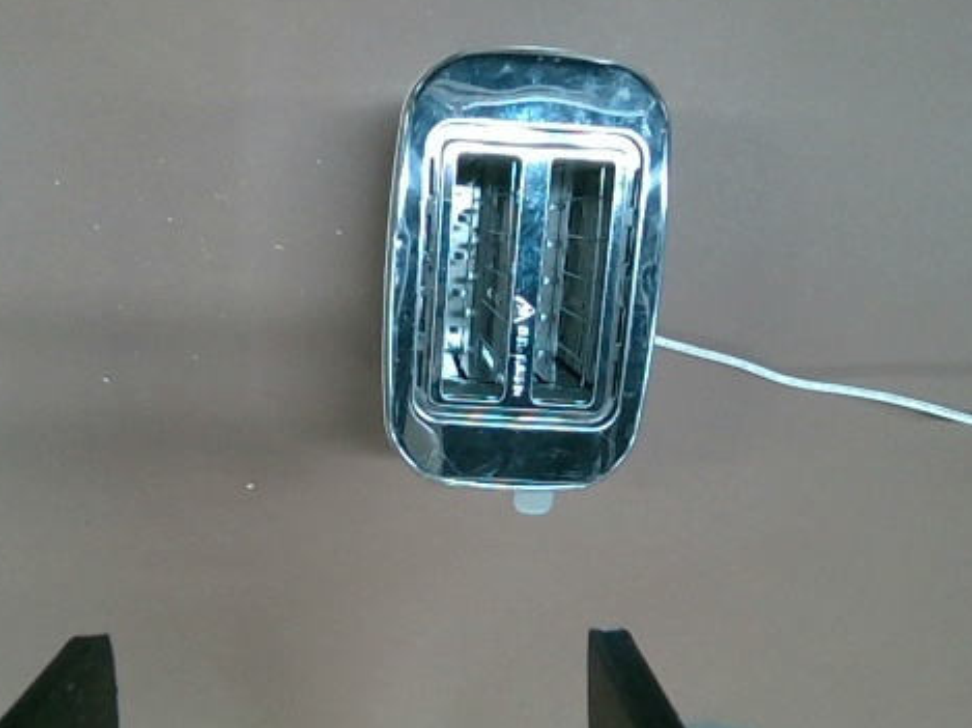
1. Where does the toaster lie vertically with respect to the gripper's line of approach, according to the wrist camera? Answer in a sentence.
I'd say 6.0 centimeters up.
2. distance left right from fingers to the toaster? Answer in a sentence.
That's 8.3 centimeters right.
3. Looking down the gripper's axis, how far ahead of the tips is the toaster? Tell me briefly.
29.2 centimeters more.
